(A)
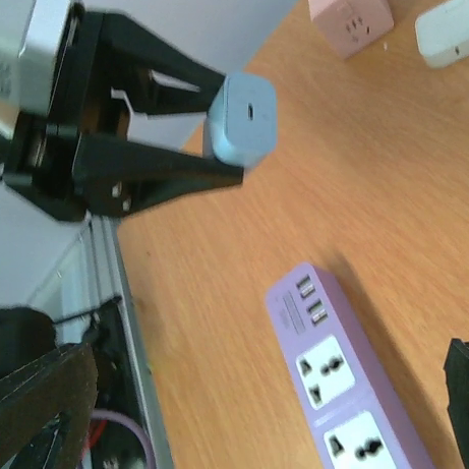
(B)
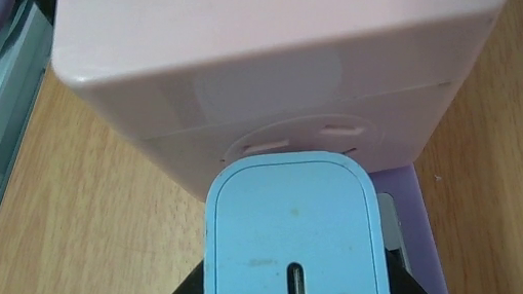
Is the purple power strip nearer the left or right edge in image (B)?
right
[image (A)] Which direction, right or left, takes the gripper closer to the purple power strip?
right
